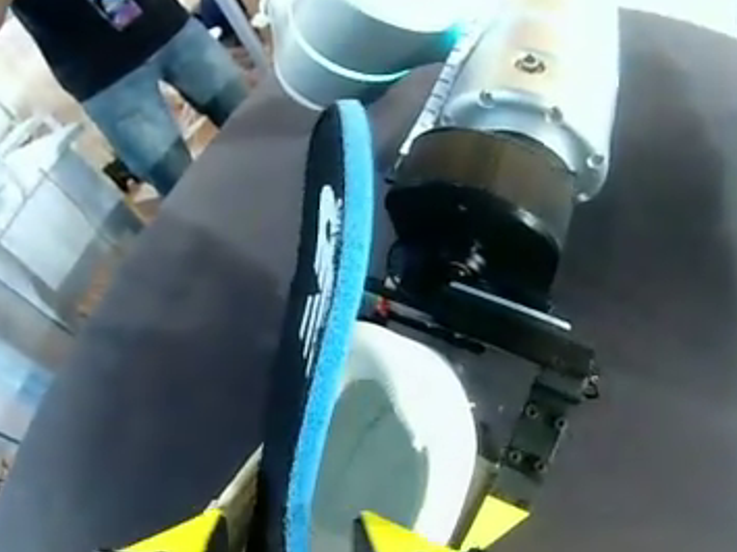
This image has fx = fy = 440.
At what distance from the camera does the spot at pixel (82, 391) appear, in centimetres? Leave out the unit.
31.2

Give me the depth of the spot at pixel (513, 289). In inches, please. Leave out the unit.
7.0

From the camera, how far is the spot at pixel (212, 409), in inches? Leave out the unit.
10.4

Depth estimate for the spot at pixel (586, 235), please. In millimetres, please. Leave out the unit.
271

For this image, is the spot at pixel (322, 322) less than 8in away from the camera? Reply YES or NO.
YES

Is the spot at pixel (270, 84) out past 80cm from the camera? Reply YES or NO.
NO

